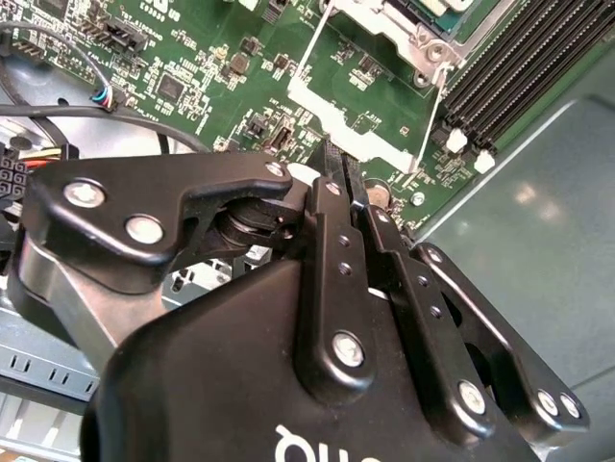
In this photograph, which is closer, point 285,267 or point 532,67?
point 285,267

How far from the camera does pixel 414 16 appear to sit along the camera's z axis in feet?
0.551

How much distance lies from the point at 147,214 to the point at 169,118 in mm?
146

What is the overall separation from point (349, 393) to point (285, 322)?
0.062ft

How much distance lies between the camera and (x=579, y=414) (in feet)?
0.299

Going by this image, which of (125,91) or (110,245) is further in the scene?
(125,91)

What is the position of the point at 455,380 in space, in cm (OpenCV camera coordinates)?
(2.9, 2.9, 7.3)

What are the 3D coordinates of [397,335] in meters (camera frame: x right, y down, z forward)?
(0.021, 0.024, 0.088)

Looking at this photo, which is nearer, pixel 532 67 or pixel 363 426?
pixel 363 426

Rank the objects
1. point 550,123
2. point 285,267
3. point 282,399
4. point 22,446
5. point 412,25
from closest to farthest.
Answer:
point 282,399, point 285,267, point 412,25, point 550,123, point 22,446

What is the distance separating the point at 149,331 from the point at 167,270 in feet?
0.051

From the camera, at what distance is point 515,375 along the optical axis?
0.308ft

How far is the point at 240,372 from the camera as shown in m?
0.061

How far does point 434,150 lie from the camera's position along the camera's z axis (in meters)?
0.212

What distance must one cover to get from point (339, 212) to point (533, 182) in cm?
12.4

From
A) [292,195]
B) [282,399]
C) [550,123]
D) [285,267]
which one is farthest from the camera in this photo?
[550,123]

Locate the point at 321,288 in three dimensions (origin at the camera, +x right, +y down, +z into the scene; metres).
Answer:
(0.003, 0.012, 0.078)

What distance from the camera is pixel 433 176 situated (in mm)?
222

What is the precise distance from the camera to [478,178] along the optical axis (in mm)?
218

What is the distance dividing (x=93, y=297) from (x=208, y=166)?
0.145 ft

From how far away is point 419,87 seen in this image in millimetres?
190

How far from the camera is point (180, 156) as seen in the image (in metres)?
0.097

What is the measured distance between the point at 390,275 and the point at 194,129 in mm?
149
